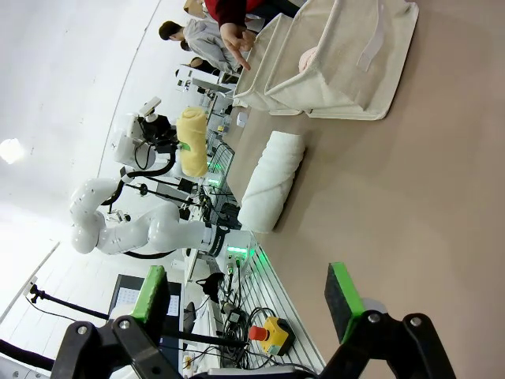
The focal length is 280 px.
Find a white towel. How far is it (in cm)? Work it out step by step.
Location: (273, 181)
Endpoints: (251, 231), (290, 133)
Apparent size = sqrt((290 - 251)^2 + (231 - 133)^2) = 105 px
True size: about 21.4 cm
Depth = focal length * true size / apparent size = 280 * 21.4 / 105 = 57.1 cm
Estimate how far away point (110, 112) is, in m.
4.318
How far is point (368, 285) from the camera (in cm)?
31.1
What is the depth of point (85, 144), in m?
4.319
